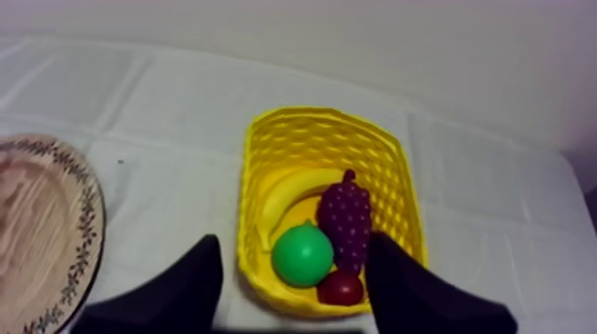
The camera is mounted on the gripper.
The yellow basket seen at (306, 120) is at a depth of 383 mm.
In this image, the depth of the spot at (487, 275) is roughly 423 mm.
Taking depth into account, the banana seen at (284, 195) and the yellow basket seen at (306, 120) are 88 mm apart.
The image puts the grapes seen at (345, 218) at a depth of 369 mm.
